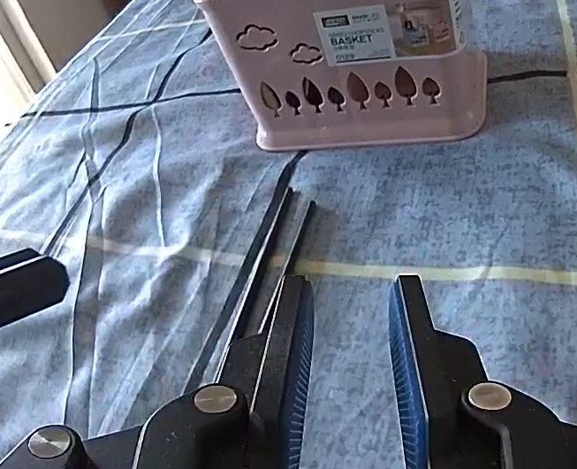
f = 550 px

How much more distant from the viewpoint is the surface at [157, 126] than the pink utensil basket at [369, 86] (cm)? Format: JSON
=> {"estimate_cm": 11.7}
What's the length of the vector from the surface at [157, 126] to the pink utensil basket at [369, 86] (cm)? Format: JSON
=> {"estimate_cm": 18.9}
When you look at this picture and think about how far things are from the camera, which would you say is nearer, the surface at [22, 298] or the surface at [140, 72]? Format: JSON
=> {"estimate": "surface at [22, 298]"}
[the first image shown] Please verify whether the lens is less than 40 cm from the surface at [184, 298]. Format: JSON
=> {"estimate": true}
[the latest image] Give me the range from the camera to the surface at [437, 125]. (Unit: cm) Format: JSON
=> {"estimate_cm": 29.9}
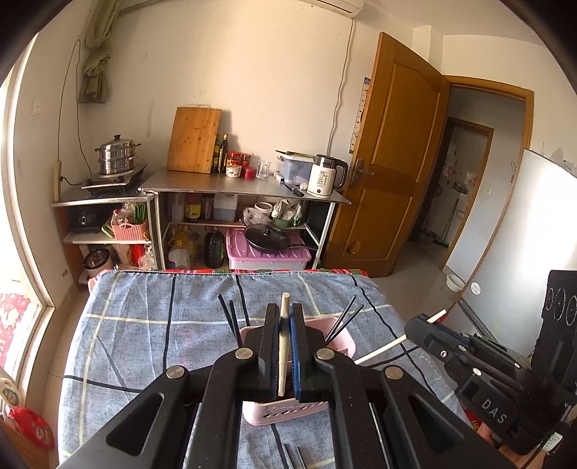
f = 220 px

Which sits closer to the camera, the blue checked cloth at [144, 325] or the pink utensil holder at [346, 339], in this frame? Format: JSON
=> {"estimate": "pink utensil holder"}
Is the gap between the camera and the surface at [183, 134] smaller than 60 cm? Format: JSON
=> {"estimate": false}
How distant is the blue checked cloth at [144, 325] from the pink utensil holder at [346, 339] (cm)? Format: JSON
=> {"estimate_cm": 37.8}
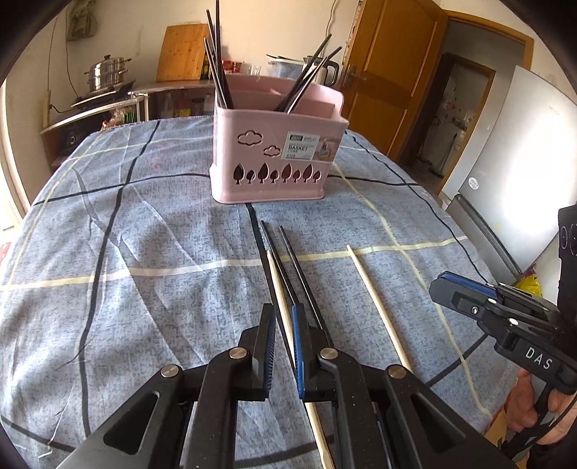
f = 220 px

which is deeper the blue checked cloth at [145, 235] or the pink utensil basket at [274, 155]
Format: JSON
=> {"estimate": "pink utensil basket"}
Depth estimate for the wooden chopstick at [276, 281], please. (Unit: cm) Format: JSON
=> {"estimate_cm": 18.6}
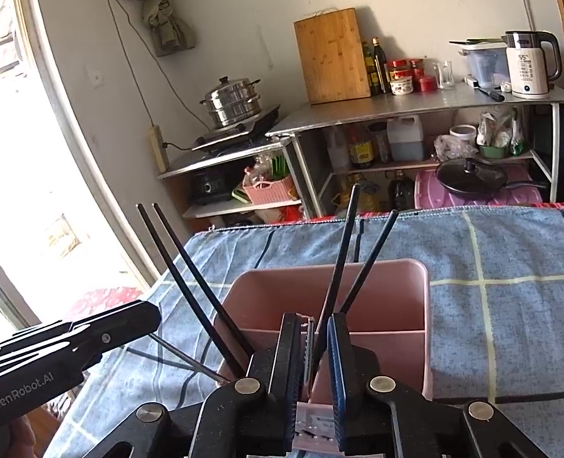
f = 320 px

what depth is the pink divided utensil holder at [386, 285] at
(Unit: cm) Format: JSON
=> {"estimate_cm": 21.7}
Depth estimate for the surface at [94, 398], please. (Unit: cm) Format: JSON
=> {"estimate_cm": 36.6}
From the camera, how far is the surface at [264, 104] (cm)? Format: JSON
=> {"estimate_cm": 162.8}
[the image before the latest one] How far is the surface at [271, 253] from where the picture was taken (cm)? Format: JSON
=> {"estimate_cm": 20.6}
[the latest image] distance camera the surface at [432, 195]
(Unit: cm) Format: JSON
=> {"estimate_cm": 120.5}
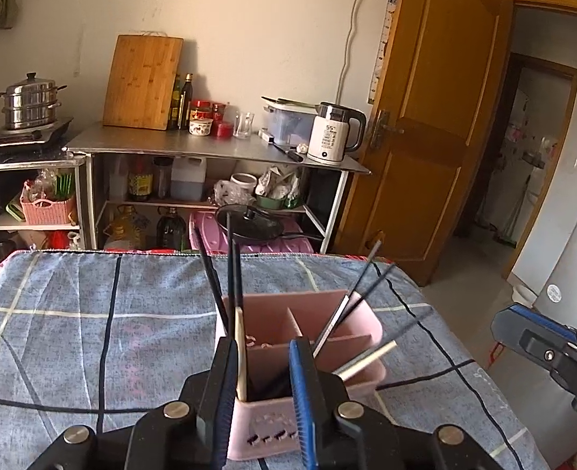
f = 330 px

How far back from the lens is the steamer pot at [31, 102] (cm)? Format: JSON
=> {"estimate_cm": 91.1}
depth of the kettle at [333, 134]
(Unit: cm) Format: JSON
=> {"estimate_cm": 125.2}
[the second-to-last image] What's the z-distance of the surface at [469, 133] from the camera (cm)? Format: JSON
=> {"estimate_cm": 119.1}
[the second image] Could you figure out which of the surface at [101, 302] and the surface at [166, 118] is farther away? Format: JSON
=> {"estimate": "surface at [166, 118]"}
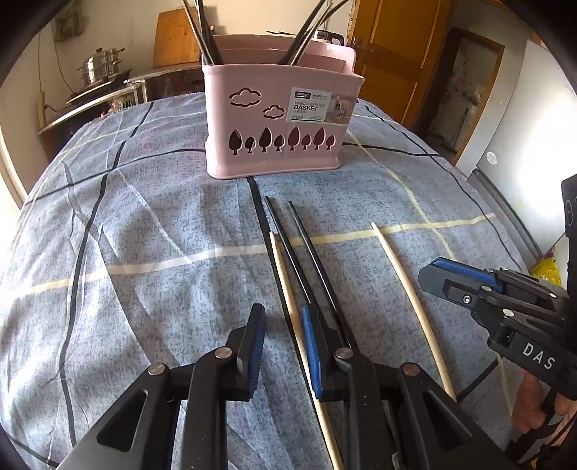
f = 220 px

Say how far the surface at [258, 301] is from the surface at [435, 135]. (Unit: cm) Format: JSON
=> {"estimate_cm": 375.0}
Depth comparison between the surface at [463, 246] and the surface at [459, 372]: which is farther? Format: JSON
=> {"estimate": "surface at [463, 246]"}
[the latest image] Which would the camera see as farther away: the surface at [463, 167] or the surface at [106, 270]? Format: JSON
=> {"estimate": "surface at [463, 167]"}
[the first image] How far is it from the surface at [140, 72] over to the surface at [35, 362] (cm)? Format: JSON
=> {"estimate_cm": 30.6}
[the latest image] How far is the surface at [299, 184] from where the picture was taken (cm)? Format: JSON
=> {"estimate_cm": 20.1}
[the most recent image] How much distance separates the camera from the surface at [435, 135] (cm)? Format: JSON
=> {"estimate_cm": 246.6}
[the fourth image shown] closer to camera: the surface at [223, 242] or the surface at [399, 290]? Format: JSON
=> {"estimate": "surface at [399, 290]"}
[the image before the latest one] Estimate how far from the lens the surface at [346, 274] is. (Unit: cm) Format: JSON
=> {"estimate_cm": 62.5}
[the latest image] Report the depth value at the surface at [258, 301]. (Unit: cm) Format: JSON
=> {"estimate_cm": 13.2}
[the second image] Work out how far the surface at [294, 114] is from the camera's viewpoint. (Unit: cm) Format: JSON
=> {"estimate_cm": 133.7}
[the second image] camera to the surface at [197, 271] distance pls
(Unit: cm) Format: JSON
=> {"estimate_cm": 54.3}
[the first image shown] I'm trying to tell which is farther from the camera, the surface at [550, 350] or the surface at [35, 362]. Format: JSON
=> {"estimate": "surface at [35, 362]"}
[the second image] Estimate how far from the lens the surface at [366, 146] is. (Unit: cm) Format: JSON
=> {"estimate_cm": 123.0}
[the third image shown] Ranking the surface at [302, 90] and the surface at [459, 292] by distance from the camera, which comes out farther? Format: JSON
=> {"estimate": "surface at [302, 90]"}
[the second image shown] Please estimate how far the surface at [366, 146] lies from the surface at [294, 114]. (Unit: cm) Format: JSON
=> {"estimate_cm": 55.1}
